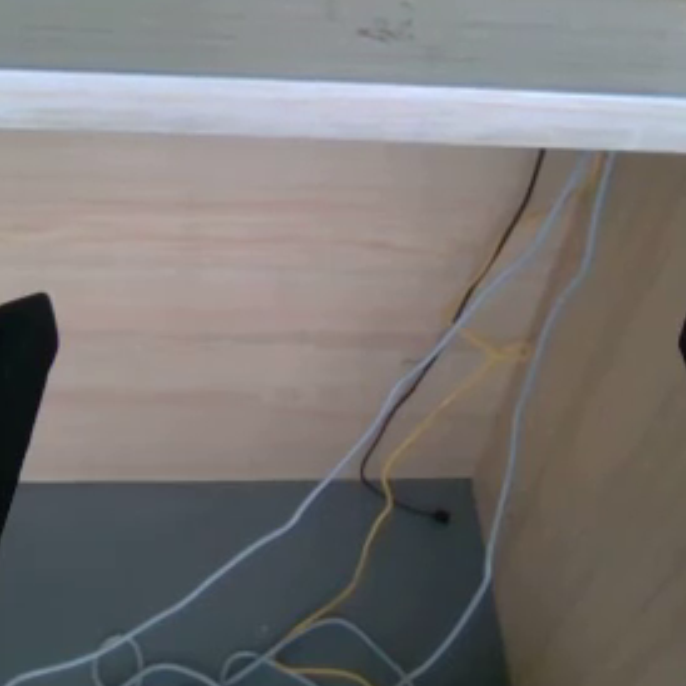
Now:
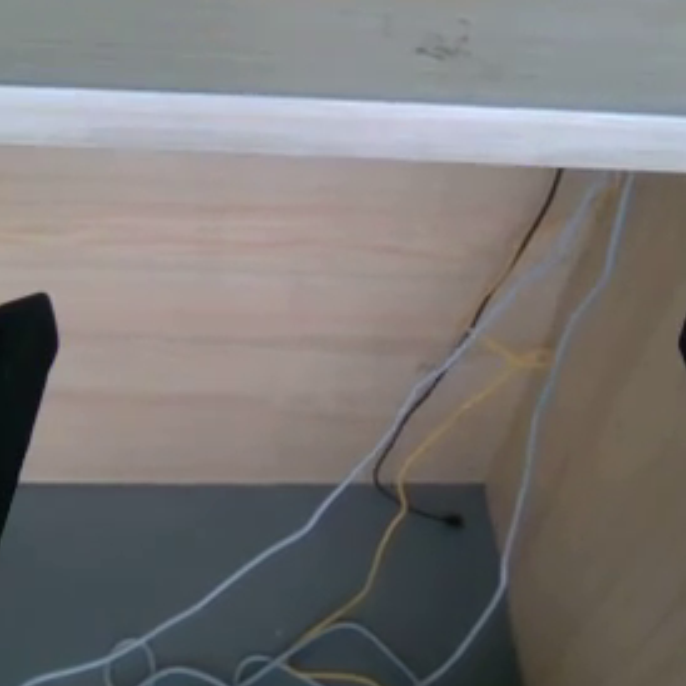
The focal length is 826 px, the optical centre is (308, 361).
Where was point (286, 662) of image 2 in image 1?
[273, 657]
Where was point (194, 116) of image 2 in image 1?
[140, 97]
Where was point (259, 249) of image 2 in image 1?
[241, 245]
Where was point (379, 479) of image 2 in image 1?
[365, 474]
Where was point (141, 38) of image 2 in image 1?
[90, 23]
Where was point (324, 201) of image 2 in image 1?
[304, 197]
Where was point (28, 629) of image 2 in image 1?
[16, 627]
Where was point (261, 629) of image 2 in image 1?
[248, 625]
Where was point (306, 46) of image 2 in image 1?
[252, 29]
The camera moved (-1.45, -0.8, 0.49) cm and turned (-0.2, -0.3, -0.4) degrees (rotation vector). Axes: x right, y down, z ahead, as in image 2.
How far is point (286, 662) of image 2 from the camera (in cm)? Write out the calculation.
Match in image 1: (273, 657)
Lens distortion: small
Corrected for the turn = (273, 657) rotated by (0.2, 0.3, 0.4) degrees = (275, 653)
Disparity in x = 275 - 286 = -11 px
Pixels from centre = 275 - 308 = -33 px
Depth = (focal length * move right - pixels from centre * move ahead) / disparity = (826 * (-1.45) - (-33) * 0.49) / (-11) = (-1197.7 - (-16.17)) / (-11) = -1181.53 / (-11) = 107.4 cm
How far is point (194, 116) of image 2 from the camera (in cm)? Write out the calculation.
Match in image 1: (140, 97)
Lens distortion: small
Corrected for the turn = (140, 97) rotated by (0.2, 0.3, 0.4) degrees = (146, 93)
Disparity in x = 146 - 194 = -48 px
Pixels from centre = 146 - 308 = -162 px
Depth = (focal length * move right - pixels from centre * move ahead) / disparity = (826 * (-1.45) - (-162) * 0.49) / (-48) = (-1197.7 - (-79.38)) / (-48) = -1118.32 / (-48) = 23.3 cm
